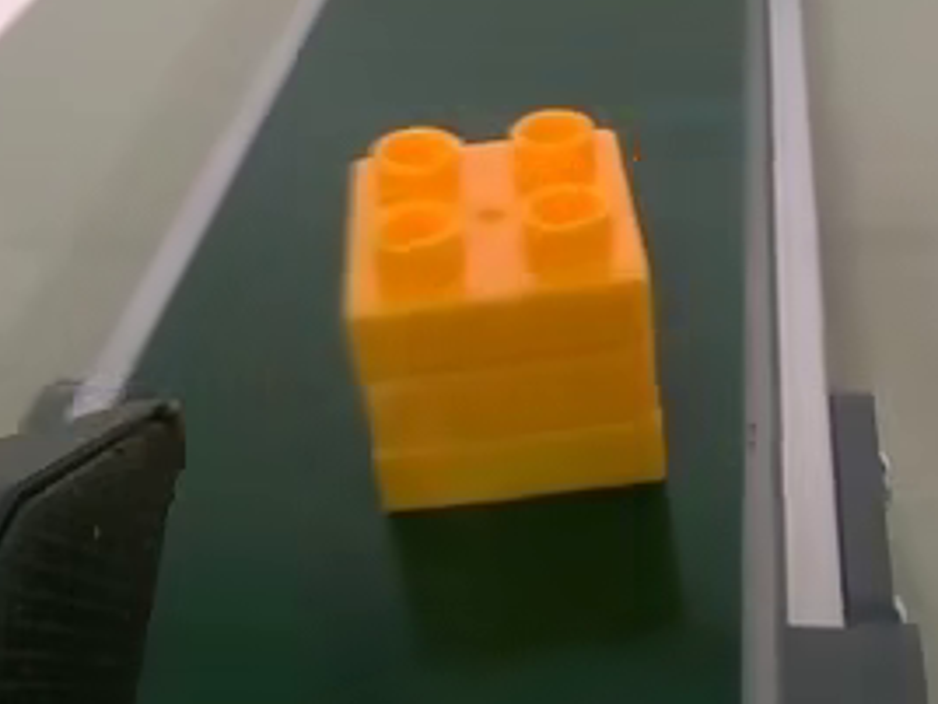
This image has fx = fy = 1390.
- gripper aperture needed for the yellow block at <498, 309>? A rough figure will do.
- 3cm
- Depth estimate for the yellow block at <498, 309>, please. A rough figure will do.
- 15cm
